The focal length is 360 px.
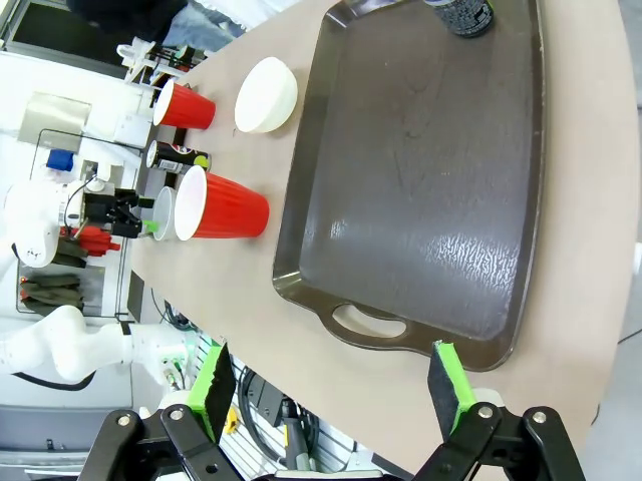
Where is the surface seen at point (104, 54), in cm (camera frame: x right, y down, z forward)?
(-279.8, -245.4, 355.2)

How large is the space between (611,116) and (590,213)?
78mm

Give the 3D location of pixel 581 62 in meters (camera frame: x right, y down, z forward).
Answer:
(0.205, -0.149, 0.213)

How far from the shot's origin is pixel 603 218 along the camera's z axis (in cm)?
20.3

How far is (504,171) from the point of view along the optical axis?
26.3 cm

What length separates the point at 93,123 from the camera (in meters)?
3.727

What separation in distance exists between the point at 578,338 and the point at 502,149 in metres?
0.158

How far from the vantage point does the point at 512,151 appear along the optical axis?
258 mm

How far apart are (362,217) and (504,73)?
0.198 m

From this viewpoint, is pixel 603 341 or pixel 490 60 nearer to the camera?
pixel 603 341

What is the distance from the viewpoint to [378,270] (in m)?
0.347

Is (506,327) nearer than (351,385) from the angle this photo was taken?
Yes

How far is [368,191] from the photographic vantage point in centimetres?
36.7

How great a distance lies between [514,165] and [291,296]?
266mm

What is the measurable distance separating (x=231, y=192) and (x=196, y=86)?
1.762ft

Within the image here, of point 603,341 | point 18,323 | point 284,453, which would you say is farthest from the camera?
point 18,323

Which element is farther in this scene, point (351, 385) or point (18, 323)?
point (18, 323)

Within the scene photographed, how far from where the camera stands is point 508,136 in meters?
0.262

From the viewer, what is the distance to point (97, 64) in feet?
11.688

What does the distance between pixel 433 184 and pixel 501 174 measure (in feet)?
0.210

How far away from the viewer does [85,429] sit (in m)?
3.549

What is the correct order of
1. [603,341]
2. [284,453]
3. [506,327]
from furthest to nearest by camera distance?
[284,453], [506,327], [603,341]

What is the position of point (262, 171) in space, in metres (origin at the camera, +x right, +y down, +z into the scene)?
(-0.093, -0.112, 0.523)
